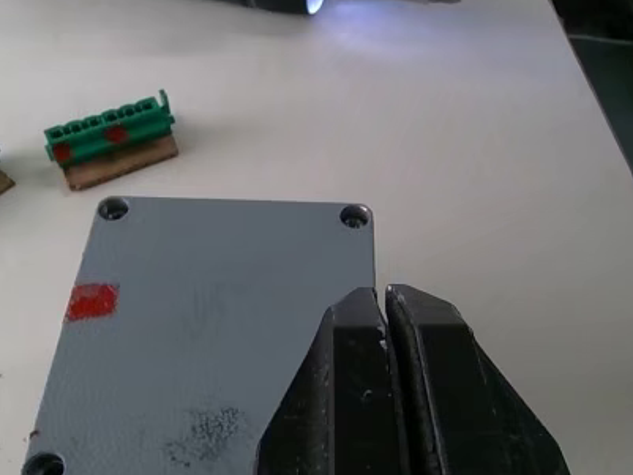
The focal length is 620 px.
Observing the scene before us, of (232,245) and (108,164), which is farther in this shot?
(108,164)

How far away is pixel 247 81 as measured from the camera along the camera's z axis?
0.918ft

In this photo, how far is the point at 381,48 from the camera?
29.8cm

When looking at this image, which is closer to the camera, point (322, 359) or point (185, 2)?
point (322, 359)

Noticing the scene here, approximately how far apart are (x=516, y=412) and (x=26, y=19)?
30.9 centimetres

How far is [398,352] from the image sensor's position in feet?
0.258

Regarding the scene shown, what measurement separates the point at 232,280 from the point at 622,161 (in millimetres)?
190

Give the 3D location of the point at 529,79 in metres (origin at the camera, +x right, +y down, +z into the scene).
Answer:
(0.099, -0.073, 0.289)

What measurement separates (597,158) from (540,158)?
0.081 ft

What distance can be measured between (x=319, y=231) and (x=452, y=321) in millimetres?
83

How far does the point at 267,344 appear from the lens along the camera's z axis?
0.451 ft

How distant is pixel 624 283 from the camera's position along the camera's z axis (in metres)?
0.223

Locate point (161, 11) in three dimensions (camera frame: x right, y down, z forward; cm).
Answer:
(-7.5, -11.0, 30.7)

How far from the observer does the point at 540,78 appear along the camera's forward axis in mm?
290

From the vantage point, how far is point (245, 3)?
0.300 m

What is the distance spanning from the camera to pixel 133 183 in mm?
243

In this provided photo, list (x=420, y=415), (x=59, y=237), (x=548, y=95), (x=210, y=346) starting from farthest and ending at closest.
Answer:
(x=548, y=95), (x=59, y=237), (x=210, y=346), (x=420, y=415)

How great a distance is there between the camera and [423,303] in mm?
83

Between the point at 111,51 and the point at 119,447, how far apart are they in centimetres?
21.5

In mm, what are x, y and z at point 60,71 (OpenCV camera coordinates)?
(-114, -74, 280)

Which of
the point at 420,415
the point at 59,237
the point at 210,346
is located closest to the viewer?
the point at 420,415

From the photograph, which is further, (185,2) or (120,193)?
(185,2)

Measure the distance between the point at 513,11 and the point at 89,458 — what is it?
29.3 cm
